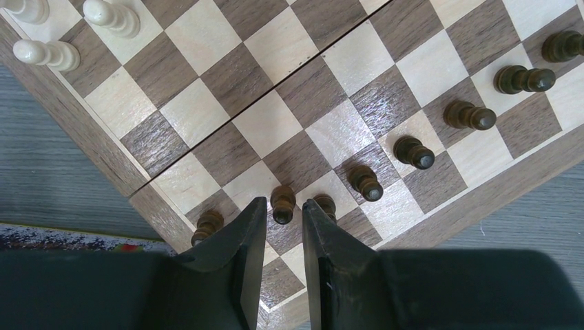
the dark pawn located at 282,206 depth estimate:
6.3 inches.
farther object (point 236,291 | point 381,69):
Point 381,69.
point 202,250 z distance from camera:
3.2 inches.
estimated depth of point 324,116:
6.7 inches.
